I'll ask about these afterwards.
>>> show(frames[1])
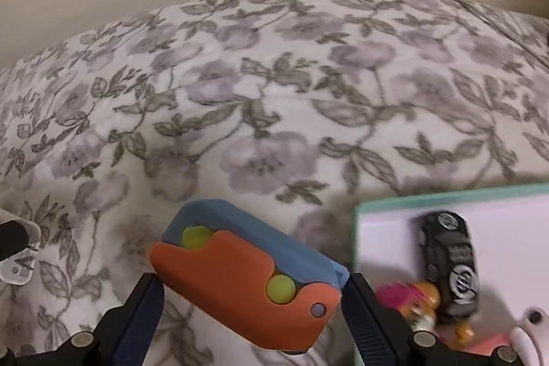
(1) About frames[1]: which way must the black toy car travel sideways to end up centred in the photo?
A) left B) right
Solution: A) left
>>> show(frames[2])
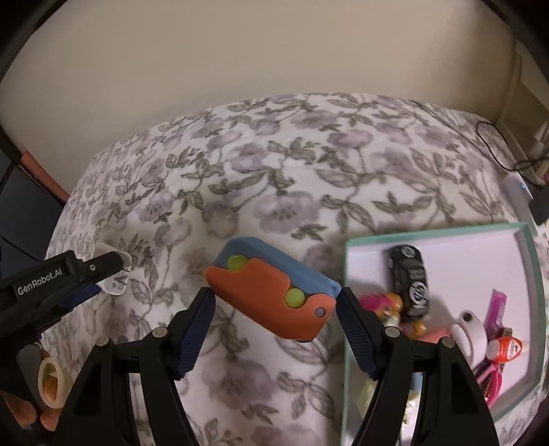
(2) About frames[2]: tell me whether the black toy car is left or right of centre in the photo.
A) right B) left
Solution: A) right
